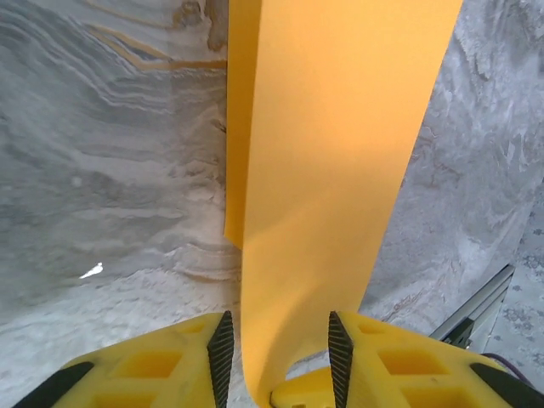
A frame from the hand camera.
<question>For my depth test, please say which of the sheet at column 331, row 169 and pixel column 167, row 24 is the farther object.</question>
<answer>The sheet at column 331, row 169.</answer>
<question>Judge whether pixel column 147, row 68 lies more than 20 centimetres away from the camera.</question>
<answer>Nope.</answer>
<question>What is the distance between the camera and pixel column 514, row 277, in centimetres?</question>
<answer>61.9 centimetres.</answer>
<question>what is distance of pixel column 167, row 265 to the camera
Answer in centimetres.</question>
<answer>11.8 centimetres.</answer>
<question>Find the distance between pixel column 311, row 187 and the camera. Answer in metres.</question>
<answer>0.127 metres.</answer>
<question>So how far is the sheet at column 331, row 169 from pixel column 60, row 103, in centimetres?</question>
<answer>9.0 centimetres.</answer>
